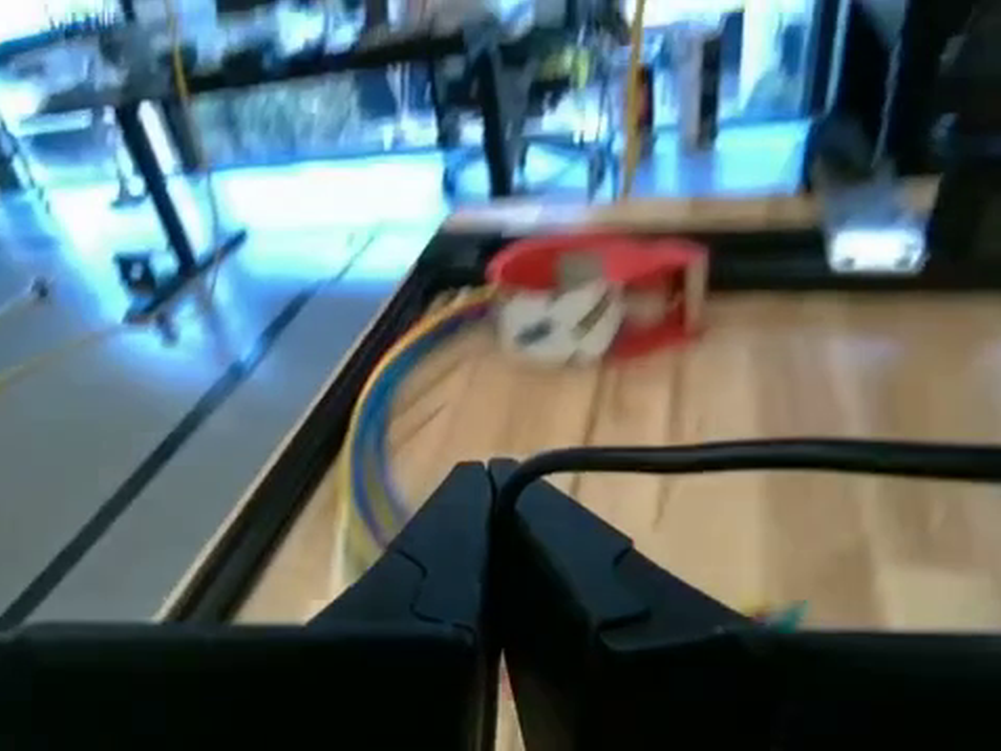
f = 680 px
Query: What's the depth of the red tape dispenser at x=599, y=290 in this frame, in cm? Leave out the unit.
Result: 40.9
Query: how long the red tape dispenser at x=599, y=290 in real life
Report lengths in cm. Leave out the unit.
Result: 12.7
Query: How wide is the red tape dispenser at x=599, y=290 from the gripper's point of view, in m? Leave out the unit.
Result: 0.082
